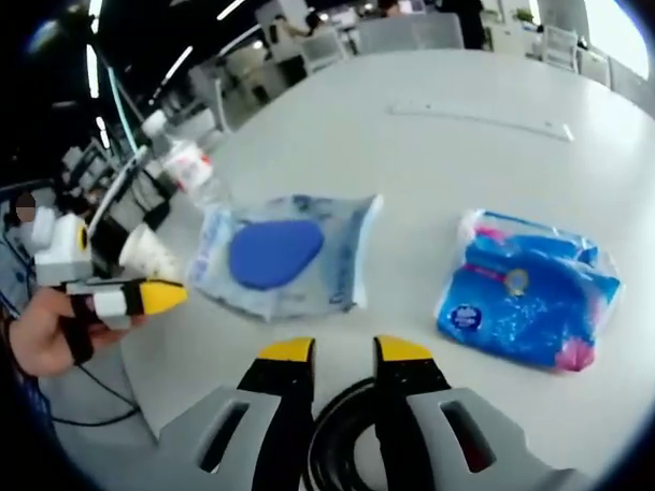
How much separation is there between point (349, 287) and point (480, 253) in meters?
0.085

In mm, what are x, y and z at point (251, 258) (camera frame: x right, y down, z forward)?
(-74, 13, 212)

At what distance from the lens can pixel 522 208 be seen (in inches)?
5.61

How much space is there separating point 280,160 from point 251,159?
0.086 metres

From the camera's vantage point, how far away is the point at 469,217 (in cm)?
16.1

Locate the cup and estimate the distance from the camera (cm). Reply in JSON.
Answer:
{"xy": [148, 253], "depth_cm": 21.8}

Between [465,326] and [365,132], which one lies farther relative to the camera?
[365,132]

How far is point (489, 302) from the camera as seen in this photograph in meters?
0.115

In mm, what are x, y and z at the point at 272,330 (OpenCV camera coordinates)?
(-45, 69, 173)

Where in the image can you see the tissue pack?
[530,290]

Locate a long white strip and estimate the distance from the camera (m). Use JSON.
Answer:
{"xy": [476, 118], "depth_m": 0.227}

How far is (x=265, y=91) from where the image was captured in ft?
10.276

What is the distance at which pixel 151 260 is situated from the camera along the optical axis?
0.730 ft

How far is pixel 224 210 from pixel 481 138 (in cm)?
33.5

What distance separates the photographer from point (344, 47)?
1831 millimetres

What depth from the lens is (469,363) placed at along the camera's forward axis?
107mm

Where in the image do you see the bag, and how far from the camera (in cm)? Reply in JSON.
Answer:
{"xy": [278, 253], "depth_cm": 20.1}

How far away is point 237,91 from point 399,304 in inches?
171.69

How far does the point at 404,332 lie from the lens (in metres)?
0.136

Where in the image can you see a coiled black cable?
(342,446)

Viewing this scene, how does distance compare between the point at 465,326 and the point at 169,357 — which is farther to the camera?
the point at 169,357

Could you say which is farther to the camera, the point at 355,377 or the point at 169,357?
the point at 169,357
